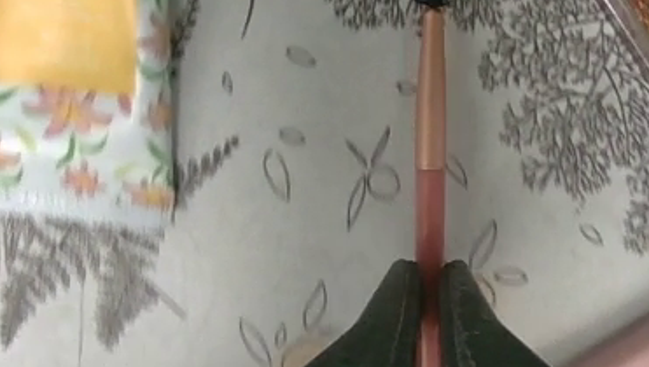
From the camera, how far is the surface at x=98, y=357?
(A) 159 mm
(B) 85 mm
A
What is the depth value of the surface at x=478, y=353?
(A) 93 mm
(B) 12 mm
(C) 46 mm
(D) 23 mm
A
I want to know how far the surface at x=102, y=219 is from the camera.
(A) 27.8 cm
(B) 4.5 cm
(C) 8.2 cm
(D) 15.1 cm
D
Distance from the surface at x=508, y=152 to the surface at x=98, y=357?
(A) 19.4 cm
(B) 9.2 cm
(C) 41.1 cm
B
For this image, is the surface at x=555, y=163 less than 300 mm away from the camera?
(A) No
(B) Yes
B
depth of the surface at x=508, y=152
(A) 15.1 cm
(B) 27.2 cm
A
